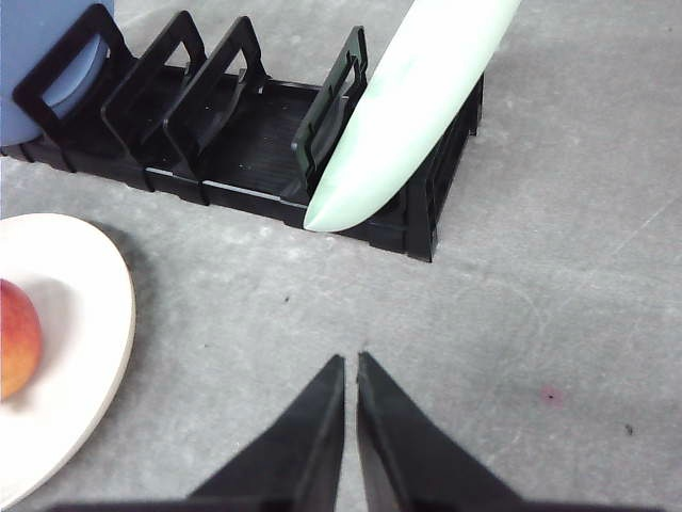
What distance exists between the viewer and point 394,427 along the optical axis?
0.285 feet

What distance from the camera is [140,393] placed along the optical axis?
0.943ft

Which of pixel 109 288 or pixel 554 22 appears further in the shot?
pixel 554 22

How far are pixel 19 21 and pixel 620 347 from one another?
41.4cm

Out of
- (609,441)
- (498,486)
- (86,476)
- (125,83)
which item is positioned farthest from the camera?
(125,83)

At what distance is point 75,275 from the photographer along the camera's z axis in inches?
13.36

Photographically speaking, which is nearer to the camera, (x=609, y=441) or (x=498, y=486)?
(x=498, y=486)

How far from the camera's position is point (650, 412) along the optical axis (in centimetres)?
23.4

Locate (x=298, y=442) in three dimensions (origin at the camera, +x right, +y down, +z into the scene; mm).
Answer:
(-9, 32, 82)

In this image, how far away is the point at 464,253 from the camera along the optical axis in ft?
0.96

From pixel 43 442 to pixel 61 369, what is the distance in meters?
0.04

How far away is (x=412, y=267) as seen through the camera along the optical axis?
29.5 cm

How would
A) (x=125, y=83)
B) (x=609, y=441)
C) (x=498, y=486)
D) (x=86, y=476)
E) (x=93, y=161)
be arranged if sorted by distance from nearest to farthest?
(x=498, y=486)
(x=609, y=441)
(x=86, y=476)
(x=125, y=83)
(x=93, y=161)

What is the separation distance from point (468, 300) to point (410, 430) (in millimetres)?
201

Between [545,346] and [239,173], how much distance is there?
234 mm

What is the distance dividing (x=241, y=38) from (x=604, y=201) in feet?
0.84

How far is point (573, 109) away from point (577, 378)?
0.19 metres

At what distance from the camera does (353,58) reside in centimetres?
30.6

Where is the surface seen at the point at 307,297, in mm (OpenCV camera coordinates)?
(-27, 26, 298)

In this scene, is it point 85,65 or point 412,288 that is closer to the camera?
point 412,288

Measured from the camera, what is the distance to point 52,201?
38.1 cm

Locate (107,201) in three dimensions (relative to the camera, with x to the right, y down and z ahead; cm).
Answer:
(-18.6, -4.1, 37.0)

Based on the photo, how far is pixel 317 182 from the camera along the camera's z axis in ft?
0.99
